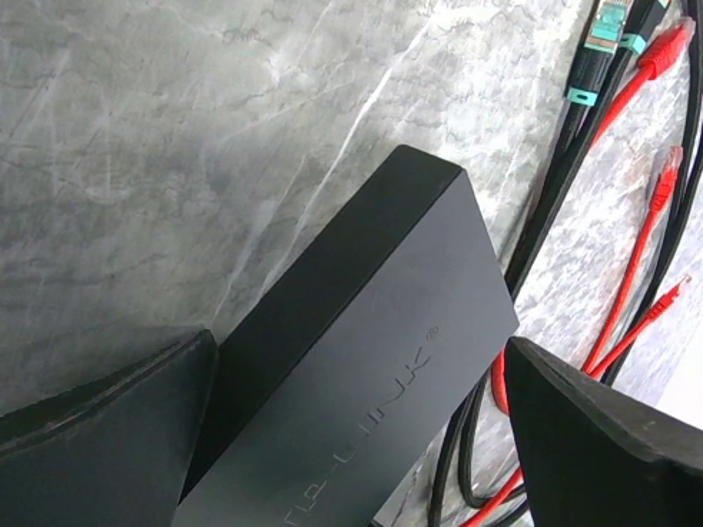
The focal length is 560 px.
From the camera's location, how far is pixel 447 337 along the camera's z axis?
0.19 m

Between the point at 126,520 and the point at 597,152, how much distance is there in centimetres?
25.7

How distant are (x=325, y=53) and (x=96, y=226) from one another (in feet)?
0.23

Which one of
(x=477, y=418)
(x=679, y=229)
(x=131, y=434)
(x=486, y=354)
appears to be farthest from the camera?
(x=679, y=229)

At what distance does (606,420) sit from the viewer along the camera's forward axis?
0.09 meters

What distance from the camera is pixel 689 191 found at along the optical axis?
0.38 m

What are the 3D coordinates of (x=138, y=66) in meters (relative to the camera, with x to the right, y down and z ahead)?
(-0.042, -0.039, 0.113)

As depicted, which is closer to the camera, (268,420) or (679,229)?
(268,420)

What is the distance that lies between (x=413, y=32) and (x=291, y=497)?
0.14 metres

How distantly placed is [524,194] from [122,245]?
0.17 meters

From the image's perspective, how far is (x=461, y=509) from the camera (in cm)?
35.7

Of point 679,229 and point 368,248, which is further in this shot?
point 679,229

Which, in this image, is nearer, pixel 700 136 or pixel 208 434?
pixel 208 434

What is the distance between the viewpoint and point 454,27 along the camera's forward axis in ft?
0.55

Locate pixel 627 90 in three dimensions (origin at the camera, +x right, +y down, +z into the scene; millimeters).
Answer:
(128, -80, 254)

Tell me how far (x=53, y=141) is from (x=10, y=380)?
2.07 inches

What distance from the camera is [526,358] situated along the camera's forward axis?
0.12m

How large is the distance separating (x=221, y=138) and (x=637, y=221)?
31.6 cm

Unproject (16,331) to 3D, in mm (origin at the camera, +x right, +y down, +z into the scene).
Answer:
(-69, 14, 118)

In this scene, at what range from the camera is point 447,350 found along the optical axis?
194 mm

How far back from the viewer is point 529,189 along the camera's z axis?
24.2cm

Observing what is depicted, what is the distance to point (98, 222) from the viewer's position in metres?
0.12

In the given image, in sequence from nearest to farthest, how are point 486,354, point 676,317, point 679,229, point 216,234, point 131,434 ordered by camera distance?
1. point 131,434
2. point 216,234
3. point 486,354
4. point 679,229
5. point 676,317
